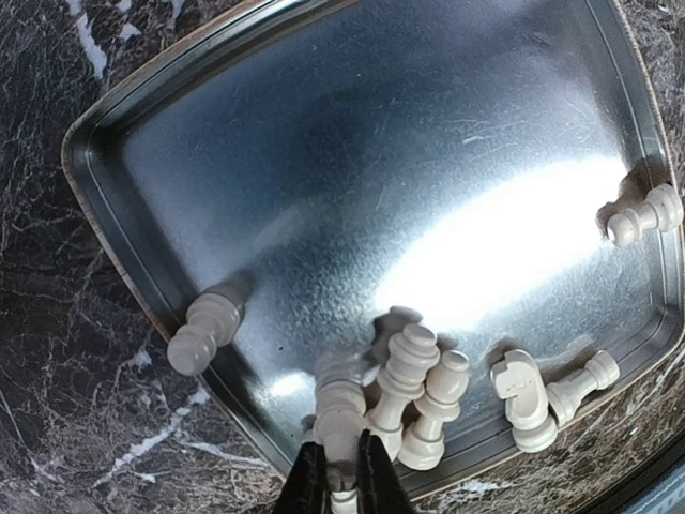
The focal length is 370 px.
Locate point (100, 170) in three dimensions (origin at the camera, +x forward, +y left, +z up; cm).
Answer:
(9.7, 7.3, 2.7)

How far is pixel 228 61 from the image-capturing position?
0.088m

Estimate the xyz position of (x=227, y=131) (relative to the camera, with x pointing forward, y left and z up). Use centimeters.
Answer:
(9.4, 2.9, 3.5)

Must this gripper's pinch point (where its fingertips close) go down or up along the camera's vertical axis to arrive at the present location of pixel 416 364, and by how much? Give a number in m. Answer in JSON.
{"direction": "up", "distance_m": 0.024}

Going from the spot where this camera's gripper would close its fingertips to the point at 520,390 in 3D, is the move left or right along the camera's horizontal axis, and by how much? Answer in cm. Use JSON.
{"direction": "right", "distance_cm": 5.9}

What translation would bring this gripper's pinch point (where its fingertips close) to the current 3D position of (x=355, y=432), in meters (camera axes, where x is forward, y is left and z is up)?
(-0.002, -0.004, 0.008)

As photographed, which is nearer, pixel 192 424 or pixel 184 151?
pixel 184 151

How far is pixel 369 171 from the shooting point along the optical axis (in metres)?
0.097

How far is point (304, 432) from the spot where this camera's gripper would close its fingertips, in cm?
3.3

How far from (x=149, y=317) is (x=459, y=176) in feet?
0.345

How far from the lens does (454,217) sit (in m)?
0.100

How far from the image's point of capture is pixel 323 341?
0.111m

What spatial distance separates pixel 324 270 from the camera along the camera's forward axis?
0.105m

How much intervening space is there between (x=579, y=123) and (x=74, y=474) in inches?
10.77

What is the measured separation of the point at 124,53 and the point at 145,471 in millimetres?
169

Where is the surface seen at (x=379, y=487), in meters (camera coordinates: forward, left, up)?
(0.066, -0.010, -0.048)

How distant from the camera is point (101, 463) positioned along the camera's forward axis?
0.135 m

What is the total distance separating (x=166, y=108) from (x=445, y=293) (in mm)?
98

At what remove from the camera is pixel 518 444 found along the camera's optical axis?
111mm

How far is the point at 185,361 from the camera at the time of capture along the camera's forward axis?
0.091 m

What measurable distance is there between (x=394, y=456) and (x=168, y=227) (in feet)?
0.339

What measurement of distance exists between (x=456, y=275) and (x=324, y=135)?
0.055 meters

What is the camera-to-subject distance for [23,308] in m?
0.112

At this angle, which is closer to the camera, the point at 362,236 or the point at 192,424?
the point at 362,236
